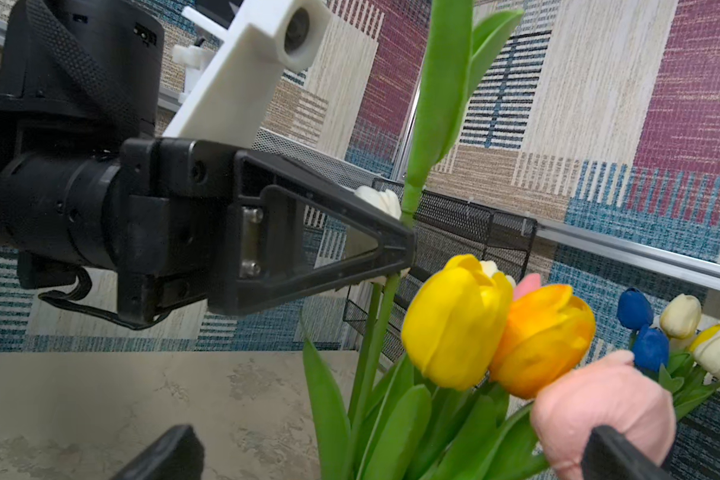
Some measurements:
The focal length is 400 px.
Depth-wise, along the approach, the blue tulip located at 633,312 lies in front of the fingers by 28.5 cm.
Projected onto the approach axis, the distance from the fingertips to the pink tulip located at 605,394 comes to 2.7 cm.
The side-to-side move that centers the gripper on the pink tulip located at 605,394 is 6.8 cm to the right.
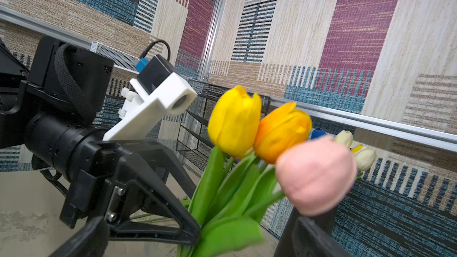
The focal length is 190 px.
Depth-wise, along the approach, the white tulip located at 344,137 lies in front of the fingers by 28.7 cm.
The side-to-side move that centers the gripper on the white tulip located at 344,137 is 31.0 cm to the right.
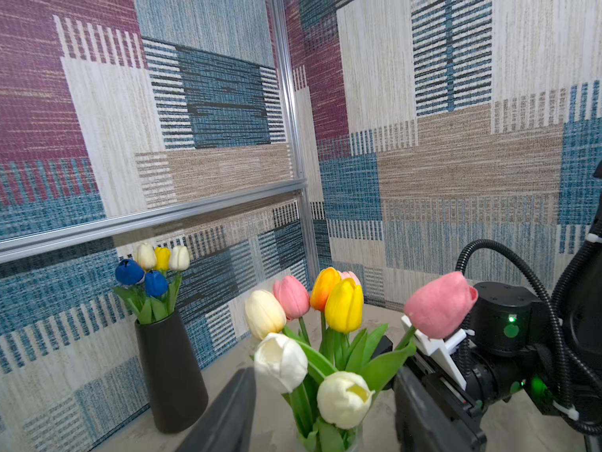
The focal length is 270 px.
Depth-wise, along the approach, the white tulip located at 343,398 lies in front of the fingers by 5.1 cm.
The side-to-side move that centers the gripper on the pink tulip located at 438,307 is 7.4 cm to the right.
